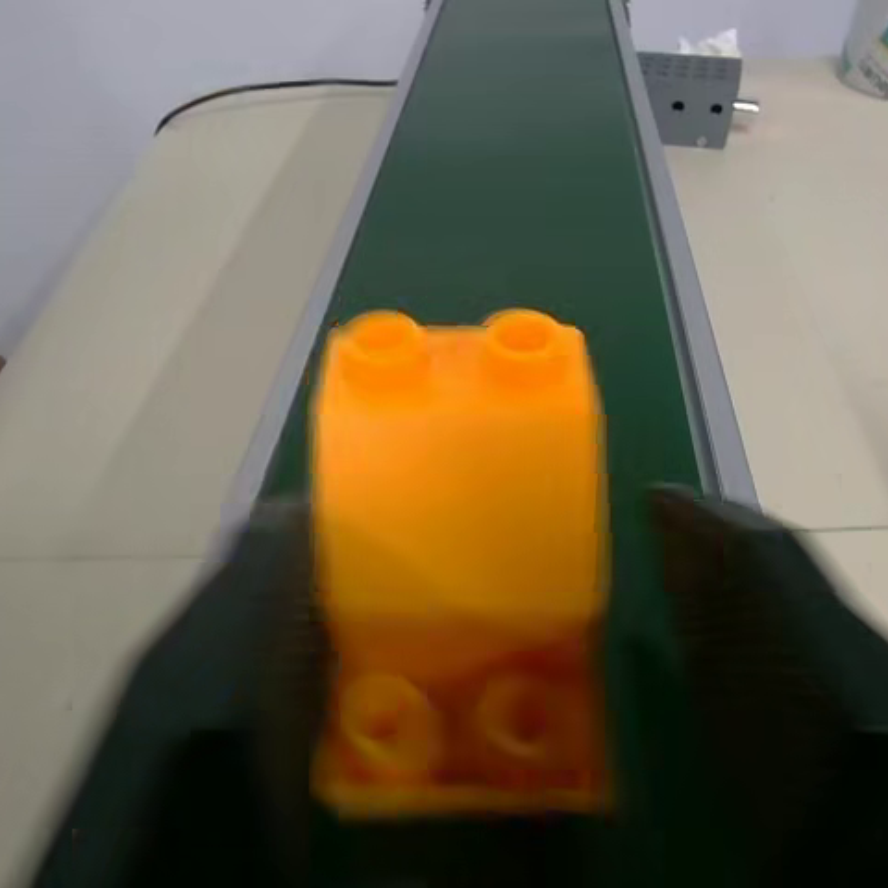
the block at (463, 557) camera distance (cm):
9.0
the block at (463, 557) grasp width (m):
0.036
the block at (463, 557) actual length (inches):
2.4
